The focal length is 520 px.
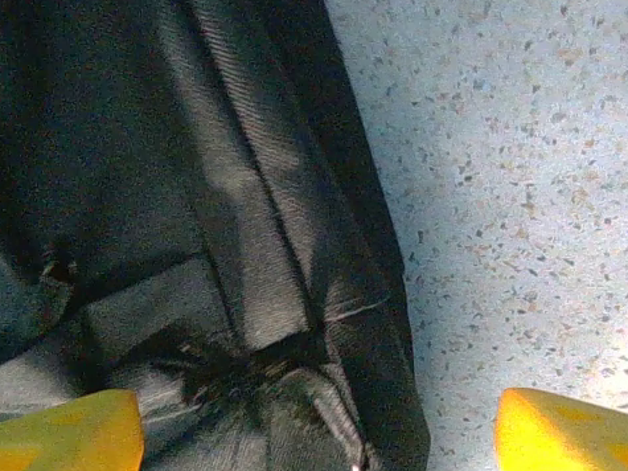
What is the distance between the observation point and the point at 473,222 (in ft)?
0.619

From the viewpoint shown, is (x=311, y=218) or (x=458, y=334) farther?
(x=458, y=334)

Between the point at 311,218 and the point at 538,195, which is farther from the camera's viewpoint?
the point at 538,195

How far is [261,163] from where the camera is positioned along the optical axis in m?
0.141

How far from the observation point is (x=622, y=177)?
0.543 ft

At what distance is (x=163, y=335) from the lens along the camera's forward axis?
17.3cm

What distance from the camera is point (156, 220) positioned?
0.171 metres

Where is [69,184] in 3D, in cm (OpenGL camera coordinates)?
(-8.3, 1.7, -17.3)

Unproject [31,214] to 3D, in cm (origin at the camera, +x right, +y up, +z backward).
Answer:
(-9.4, 0.7, -17.1)

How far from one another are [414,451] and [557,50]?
13.5 cm

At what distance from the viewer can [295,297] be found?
14.4 cm

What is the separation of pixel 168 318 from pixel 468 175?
0.383 feet

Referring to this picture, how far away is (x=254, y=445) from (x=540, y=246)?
11.7 cm

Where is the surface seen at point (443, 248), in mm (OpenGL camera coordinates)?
(48, -5, -194)

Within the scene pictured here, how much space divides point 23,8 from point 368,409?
0.536 ft

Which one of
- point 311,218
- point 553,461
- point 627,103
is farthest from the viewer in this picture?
point 627,103

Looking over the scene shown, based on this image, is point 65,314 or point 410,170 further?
point 410,170

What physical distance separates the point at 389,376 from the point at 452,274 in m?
0.070

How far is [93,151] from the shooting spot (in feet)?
0.566

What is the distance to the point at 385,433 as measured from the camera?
0.132 m

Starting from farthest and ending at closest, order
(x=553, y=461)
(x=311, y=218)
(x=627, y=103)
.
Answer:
(x=627, y=103)
(x=311, y=218)
(x=553, y=461)

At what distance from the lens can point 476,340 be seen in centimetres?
19.1

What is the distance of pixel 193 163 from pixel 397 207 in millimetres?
82
